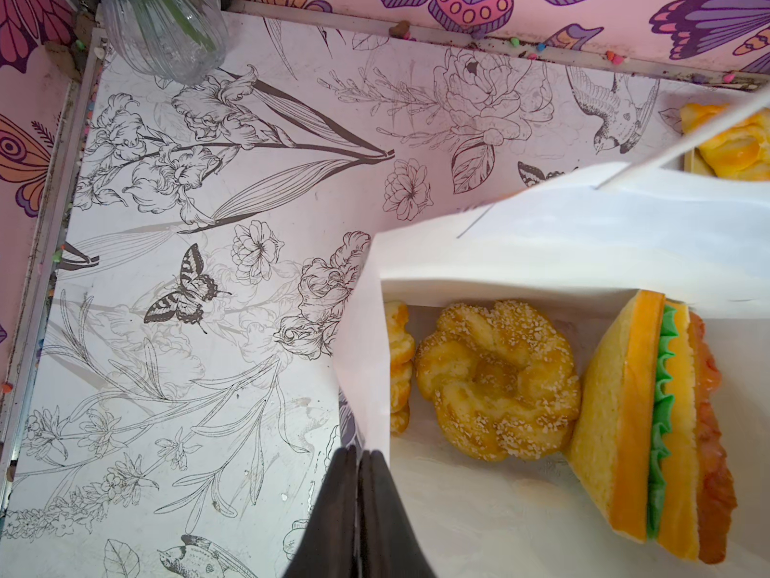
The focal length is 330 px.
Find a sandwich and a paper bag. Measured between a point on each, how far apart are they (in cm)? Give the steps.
Sandwich: pixel (646, 452), depth ≈ 17.0 cm
Paper bag: pixel (710, 242), depth ≈ 13.8 cm
Gap across the image ≈ 10.0 cm
Depth gap = 17.0 - 13.8 = 3.2 cm
Distance = √(gap across the image² + depth gap²) = √(10.0² + 3.2²) = 10.5 cm
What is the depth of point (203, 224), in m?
0.349
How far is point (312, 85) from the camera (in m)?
0.368
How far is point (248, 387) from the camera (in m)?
0.335
